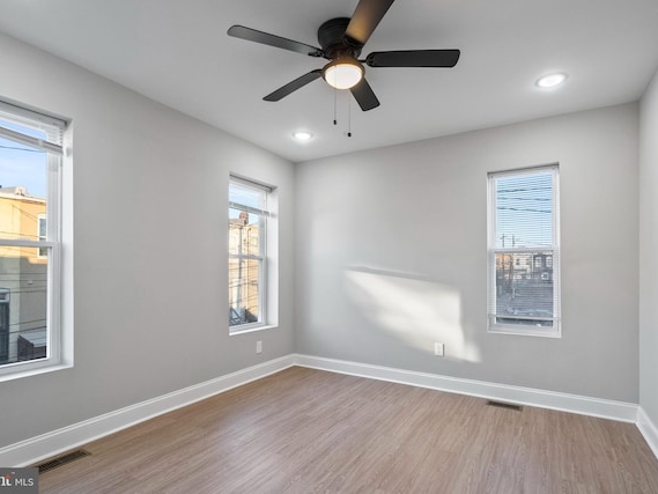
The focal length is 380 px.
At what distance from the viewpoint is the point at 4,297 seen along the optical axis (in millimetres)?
2448

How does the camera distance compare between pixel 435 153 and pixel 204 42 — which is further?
pixel 435 153

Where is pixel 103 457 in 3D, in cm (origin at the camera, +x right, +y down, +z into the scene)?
(-146, 137, 249)

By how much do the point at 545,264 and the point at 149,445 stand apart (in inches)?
142

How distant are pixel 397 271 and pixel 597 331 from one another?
1876 millimetres

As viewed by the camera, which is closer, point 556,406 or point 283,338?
point 556,406

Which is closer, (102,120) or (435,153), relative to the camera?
(102,120)

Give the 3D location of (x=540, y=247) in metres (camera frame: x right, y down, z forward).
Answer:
(1.99, 0.00, 3.62)

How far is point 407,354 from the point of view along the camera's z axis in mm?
4154

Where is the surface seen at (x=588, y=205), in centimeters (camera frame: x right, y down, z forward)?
(226, -36, 335)

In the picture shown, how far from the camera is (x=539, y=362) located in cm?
349

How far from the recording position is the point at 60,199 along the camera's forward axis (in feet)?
8.95

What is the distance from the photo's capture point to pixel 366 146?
4.42 meters

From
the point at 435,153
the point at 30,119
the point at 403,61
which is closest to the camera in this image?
the point at 403,61

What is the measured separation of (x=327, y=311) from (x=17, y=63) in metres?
3.60

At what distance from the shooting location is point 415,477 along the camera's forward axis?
2323mm

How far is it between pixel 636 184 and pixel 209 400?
415cm

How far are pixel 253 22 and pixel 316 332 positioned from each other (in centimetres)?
350

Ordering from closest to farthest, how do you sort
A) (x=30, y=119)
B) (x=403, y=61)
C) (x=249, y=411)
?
(x=403, y=61)
(x=30, y=119)
(x=249, y=411)

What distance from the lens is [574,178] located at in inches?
134

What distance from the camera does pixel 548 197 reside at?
3609mm

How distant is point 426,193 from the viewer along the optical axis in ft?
13.5

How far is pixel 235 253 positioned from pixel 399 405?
2.31m
